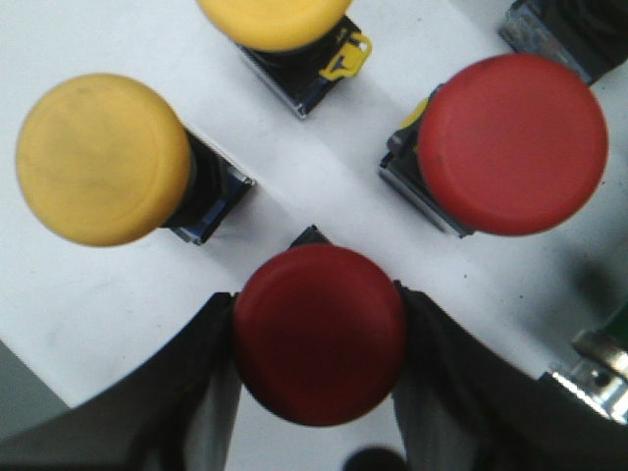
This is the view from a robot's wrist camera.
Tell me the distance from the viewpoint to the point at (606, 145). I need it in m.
0.100
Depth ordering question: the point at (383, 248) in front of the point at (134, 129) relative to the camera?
no
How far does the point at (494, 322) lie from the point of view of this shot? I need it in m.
0.173
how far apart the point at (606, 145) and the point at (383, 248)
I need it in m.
0.087
